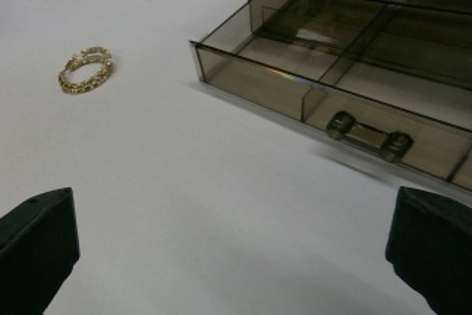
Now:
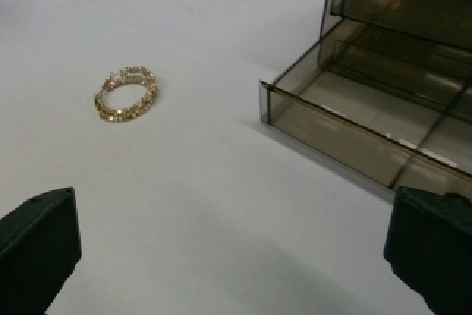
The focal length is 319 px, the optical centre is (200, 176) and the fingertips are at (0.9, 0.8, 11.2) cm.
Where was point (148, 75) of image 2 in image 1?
[105, 53]
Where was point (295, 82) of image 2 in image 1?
[227, 44]
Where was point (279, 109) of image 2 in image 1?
[215, 69]
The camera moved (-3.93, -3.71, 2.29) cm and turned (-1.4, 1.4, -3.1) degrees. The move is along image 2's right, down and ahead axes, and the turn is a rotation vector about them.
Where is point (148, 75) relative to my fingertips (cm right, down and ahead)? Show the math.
Match in image 1: (105, 53)
Lens distortion: small
Without the rotation = (105, 53) rotated by (1.4, -1.4, 3.1) degrees = (103, 38)
Shift in x = 103 - 148 = -45 px
Pixels from centre = 103 - 200 = -97 px
Depth = (focal length × move right - pixels from centre × move ahead) / shift = (319 × (-3.93) - (-97) × 2.29) / (-45) = (-1253.67 - (-222.13)) / (-45) = -1031.54 / (-45) = 22.9 cm
Right of the camera = (x - centre x) × depth / focal length = (148 - 200) × 22.9 / 319 = -3.7 cm
Down from the camera = (y - centre y) × depth / focal length = (75 - 176) × 22.9 / 319 = -7.3 cm
From the fingertips = (right, down, depth) - fingertips = (-3.7, -7.3, 22.9) - (0.9, 0.8, 11.2) = (-4.6, -8.1, 11.7) cm
Between the fingers? no
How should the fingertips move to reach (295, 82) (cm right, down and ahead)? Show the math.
Match in image 1: (227, 44)
Lens distortion: small
Without the rotation = (227, 44) rotated by (1.4, -1.4, 3.1) degrees = (227, 37)
Shift in x = 227 - 295 = -68 px
Pixels from centre = 227 - 200 = 27 px
Depth = (focal length × move right - pixels from centre × move ahead) / shift = (319 × (-3.93) - 27 × 2.29) / (-68) = (-1253.67 - 61.83) / (-68) = -1315.5 / (-68) = 19.3 cm
Right of the camera = (x - centre x) × depth / focal length = (295 - 200) × 19.3 / 319 = 5.7 cm
Down from the camera = (y - centre y) × depth / focal length = (82 - 176) × 19.3 / 319 = -5.7 cm
From the fingertips = (right, down, depth) - fingertips = (5.7, -5.7, 19.3) - (0.9, 0.8, 11.2) = (4.8, -6.5, 8.1) cm
Between the fingers? no
